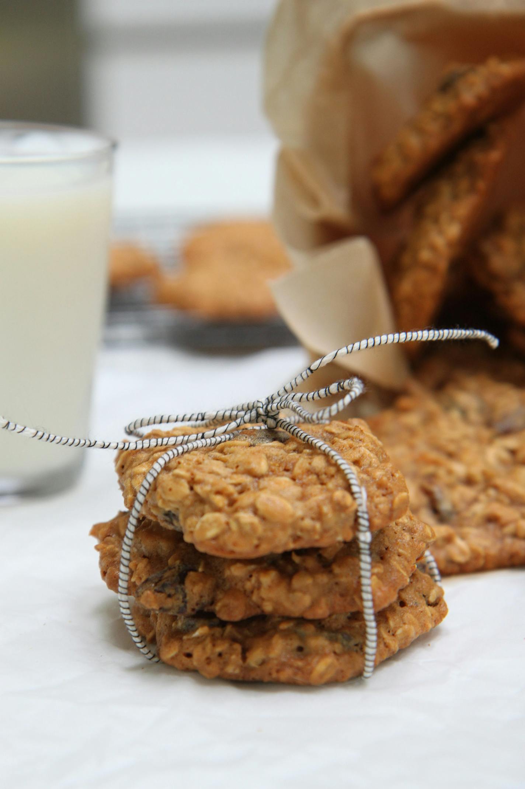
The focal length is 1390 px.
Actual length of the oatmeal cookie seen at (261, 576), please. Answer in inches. 2.8 inches.
